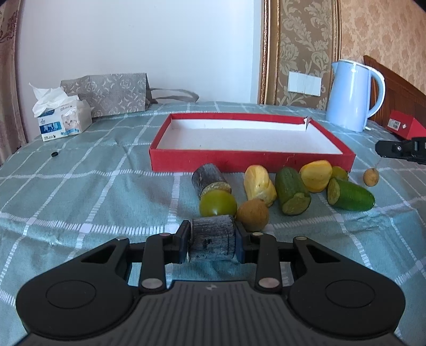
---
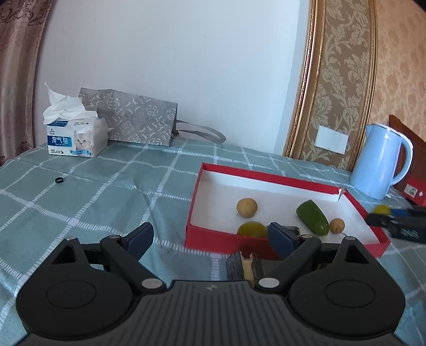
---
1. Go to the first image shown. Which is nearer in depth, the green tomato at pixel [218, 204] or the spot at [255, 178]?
The green tomato at pixel [218, 204].
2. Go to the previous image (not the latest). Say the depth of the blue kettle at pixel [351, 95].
48.1 centimetres.
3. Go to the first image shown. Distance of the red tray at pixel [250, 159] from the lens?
25.1 centimetres.
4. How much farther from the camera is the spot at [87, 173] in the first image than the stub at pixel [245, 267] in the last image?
9.9 centimetres.
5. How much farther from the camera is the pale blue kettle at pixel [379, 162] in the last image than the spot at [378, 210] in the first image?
26.4 centimetres.
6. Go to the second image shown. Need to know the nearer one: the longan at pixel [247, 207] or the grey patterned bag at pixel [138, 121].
The longan.
